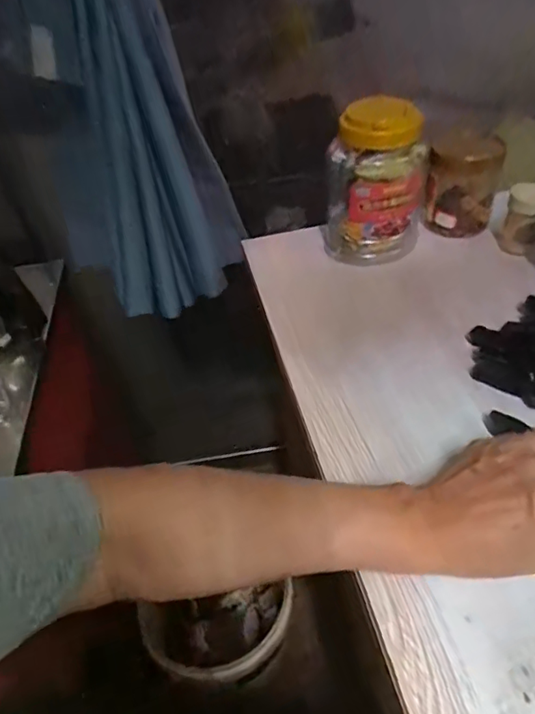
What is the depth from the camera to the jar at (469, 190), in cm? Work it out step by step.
Edge pixels: (465, 130), (465, 237)
Real span parallel to the image plane: about 13.2 cm
Span in the image = 237 - 130 = 107 px
Focal length: about 520 px
Depth = focal length * real span / span in the image = 520 * 13.2 / 107 = 64.1 cm
